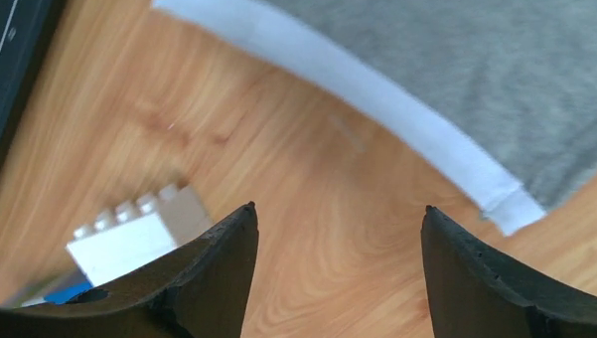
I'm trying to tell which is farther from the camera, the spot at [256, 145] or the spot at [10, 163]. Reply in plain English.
Of the spot at [256, 145] and the spot at [10, 163], the camera is farther from the spot at [10, 163].
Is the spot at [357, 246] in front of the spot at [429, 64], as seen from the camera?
no
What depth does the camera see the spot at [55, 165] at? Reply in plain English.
Looking through the camera, the spot at [55, 165] is about 260 millimeters away.
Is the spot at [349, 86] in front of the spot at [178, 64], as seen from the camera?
yes
